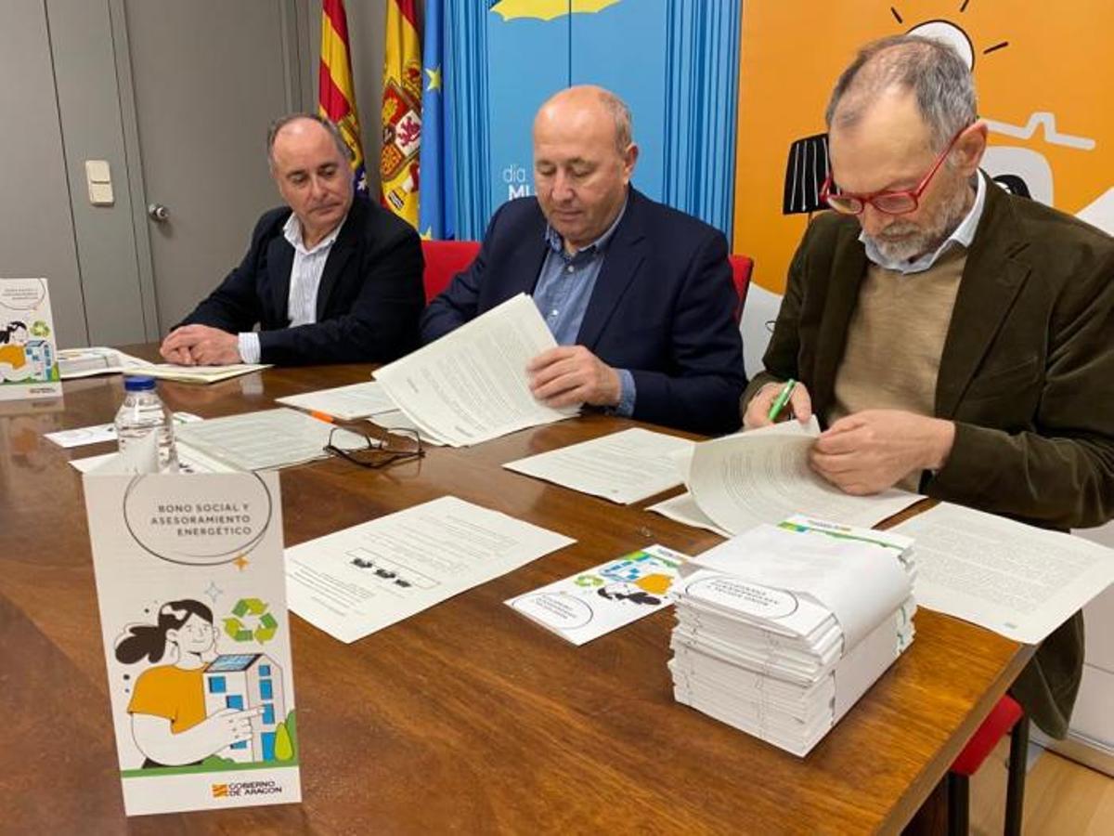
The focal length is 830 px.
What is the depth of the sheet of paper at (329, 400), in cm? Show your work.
Edges: (277, 403), (379, 385)
Real size: about 19.0 cm
Apparent size = sqrt((379 - 277)^2 + (403 - 385)^2) = 104 px
Distance from the camera = focal length * real size / apparent size = 830 * 19.0 / 104 = 151.6 cm
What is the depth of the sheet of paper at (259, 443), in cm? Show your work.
Edges: (176, 428), (365, 446)
Real size: about 29.0 cm
Apparent size = sqrt((365 - 176)^2 + (446 - 428)^2) = 190 px
Distance from the camera = focal length * real size / apparent size = 830 * 29.0 / 190 = 126.7 cm
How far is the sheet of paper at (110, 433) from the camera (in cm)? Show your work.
Edges: (50, 442), (202, 418)
Real size: about 24.1 cm
Apparent size = sqrt((202 - 50)^2 + (442 - 418)^2) = 154 px
Distance from the camera = focal length * real size / apparent size = 830 * 24.1 / 154 = 129.9 cm
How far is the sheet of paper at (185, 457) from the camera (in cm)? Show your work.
Edges: (70, 465), (227, 465)
Real size: about 21.7 cm
Apparent size = 227 - 70 = 157 px
Distance from the camera = focal length * real size / apparent size = 830 * 21.7 / 157 = 114.7 cm
